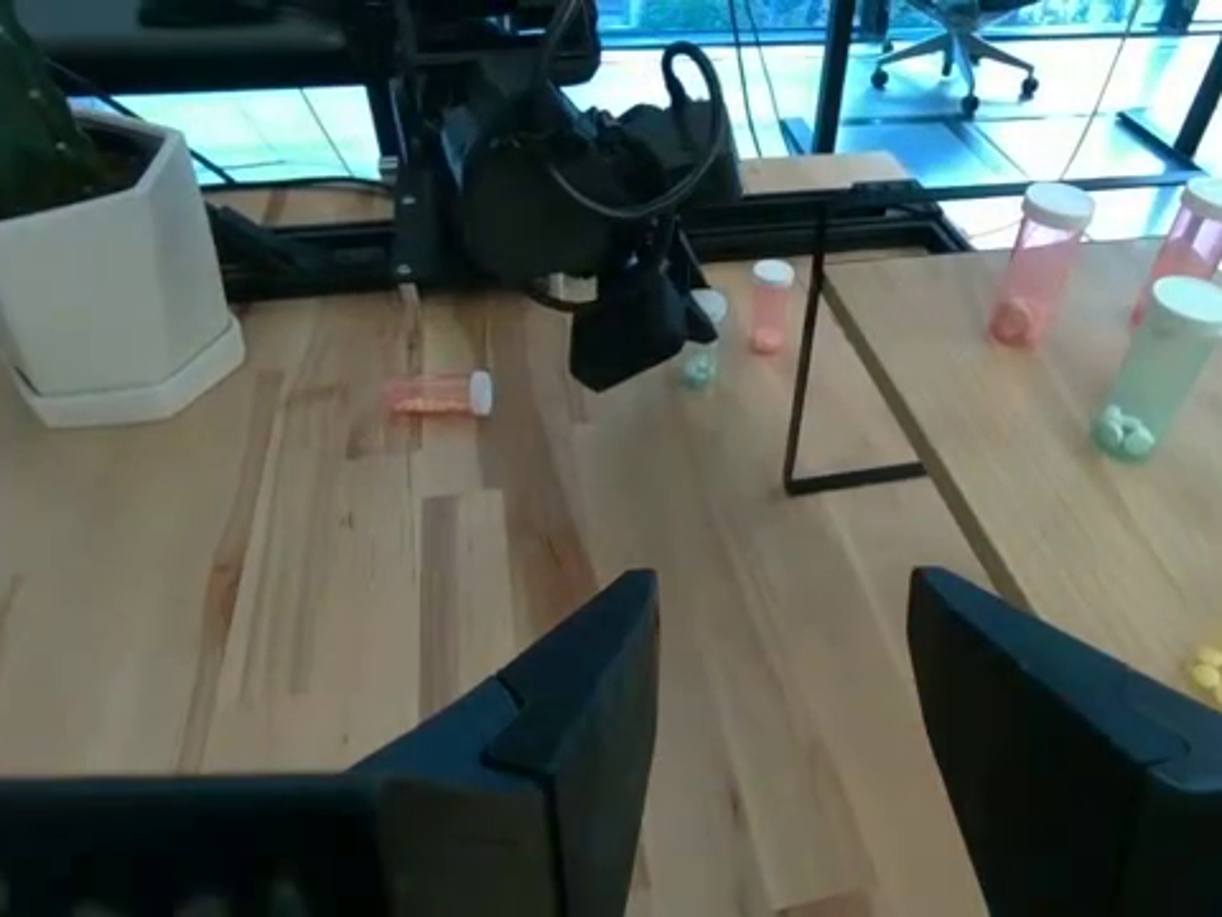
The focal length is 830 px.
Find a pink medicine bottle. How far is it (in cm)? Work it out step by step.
Position in the image: (1055, 205)
Endpoints: (1012, 344), (1065, 184)
Size in the image = √((1065 − 1012)² + (344 − 184)²) = 169 px
True size ≈ 6.4 cm
Distance = focal length × true size ÷ size in the image = 830 × 6.4 ÷ 169 = 31.4 cm
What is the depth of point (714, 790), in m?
0.35
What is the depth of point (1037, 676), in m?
0.07
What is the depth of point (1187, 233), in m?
0.33
